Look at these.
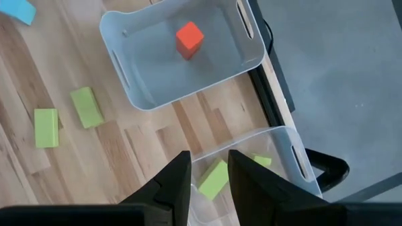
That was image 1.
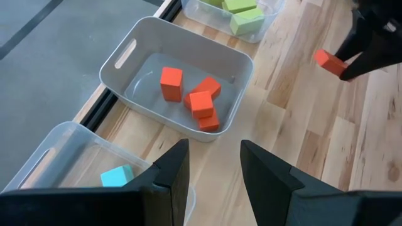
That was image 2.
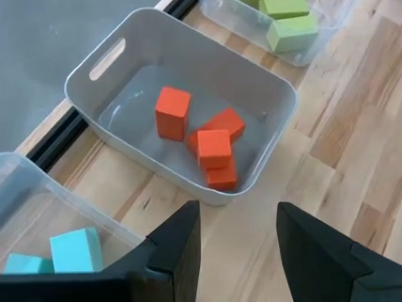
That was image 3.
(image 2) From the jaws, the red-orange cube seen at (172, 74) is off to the left as seen in the photo.
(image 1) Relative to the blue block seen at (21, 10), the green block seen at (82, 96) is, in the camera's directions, 82 mm right, 129 mm down and 24 mm forward.
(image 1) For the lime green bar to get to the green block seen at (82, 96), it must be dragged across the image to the left.
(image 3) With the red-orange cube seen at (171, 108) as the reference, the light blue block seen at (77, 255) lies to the left in the picture.
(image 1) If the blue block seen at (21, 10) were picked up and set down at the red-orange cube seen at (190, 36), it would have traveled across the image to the right.
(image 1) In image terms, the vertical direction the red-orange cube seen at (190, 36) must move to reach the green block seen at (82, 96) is down.
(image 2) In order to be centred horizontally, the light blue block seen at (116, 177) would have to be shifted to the right.
